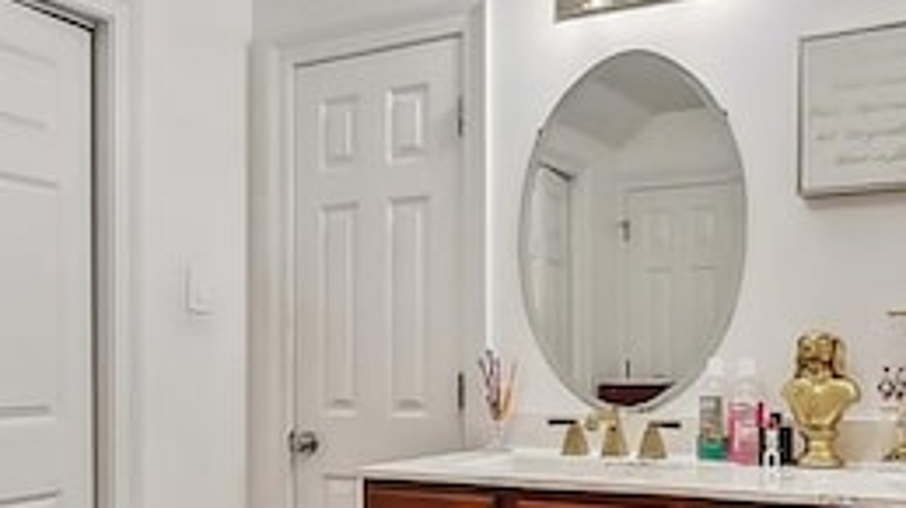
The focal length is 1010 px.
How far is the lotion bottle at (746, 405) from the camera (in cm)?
243.9
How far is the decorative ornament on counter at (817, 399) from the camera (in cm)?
234.4
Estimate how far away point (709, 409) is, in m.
2.504
